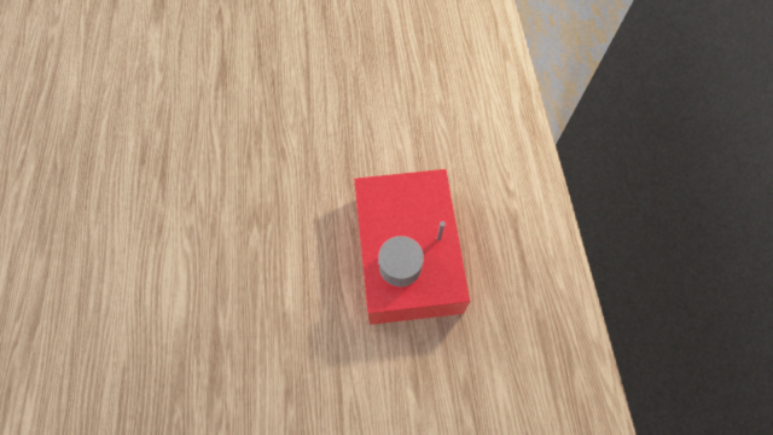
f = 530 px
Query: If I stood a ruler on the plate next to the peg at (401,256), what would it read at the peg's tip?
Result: About 2.7 centimetres.
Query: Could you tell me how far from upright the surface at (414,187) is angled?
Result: About 90 deg.
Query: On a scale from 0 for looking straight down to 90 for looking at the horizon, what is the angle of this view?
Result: About 24 deg.
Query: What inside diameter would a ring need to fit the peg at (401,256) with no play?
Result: About 4.2 centimetres.
